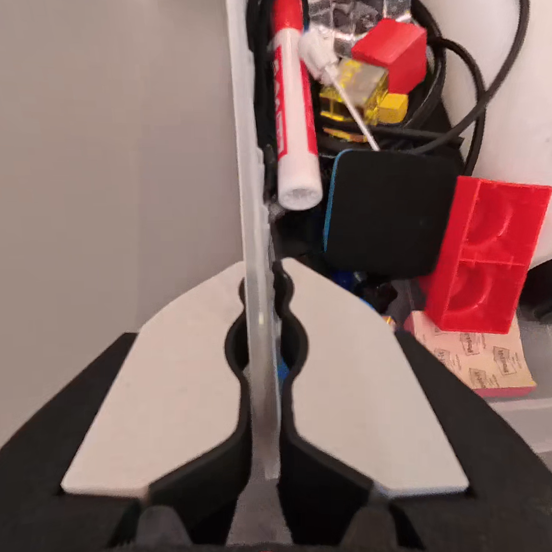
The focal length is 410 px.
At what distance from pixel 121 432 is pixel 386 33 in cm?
20.6

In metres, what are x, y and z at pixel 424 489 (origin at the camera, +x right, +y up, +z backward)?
(0.023, -0.033, -0.062)

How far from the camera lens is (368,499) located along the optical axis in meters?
0.062

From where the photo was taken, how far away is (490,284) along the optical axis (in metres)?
0.172

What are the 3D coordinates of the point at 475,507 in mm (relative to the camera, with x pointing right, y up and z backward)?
(29, -34, -59)

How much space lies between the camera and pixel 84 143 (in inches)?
9.12

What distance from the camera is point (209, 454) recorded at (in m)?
0.066

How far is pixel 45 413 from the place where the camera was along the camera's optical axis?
73mm

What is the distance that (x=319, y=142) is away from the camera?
0.191 m

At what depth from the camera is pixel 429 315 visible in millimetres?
182

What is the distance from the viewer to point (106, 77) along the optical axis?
25.1 centimetres

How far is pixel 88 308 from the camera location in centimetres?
19.6

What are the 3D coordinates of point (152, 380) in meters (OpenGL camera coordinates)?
(-0.025, -0.021, -0.080)
